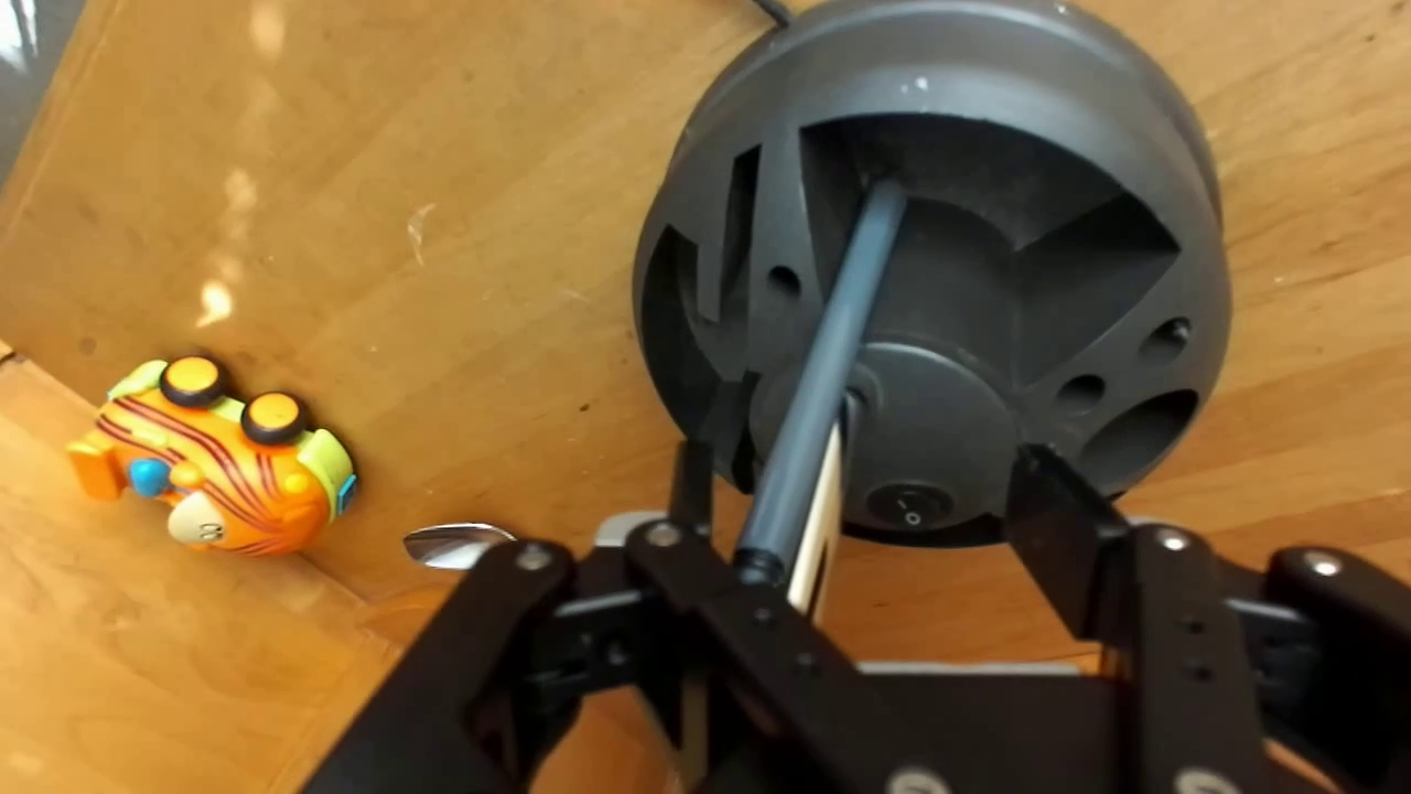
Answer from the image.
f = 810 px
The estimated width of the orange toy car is 7.7 cm.
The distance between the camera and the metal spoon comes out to 45.1 cm.
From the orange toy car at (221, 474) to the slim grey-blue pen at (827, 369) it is 34.6 cm.
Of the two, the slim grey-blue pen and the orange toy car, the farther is the orange toy car.
